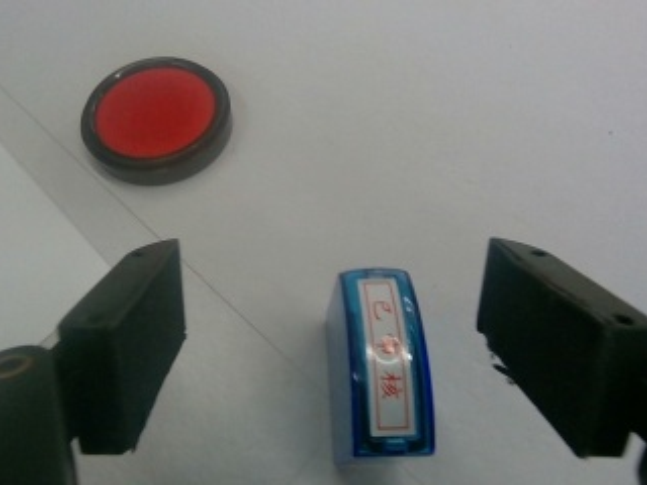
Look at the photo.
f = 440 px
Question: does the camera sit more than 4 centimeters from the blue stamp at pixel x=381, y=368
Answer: yes

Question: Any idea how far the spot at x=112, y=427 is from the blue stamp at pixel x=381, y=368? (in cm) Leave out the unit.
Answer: 5.9

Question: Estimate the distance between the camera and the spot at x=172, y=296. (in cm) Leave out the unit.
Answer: 9.2

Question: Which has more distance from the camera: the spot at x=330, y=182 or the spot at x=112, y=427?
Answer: spot at x=330, y=182

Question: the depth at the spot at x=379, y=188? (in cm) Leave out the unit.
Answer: 19.6

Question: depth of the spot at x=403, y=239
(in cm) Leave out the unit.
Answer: 18.5

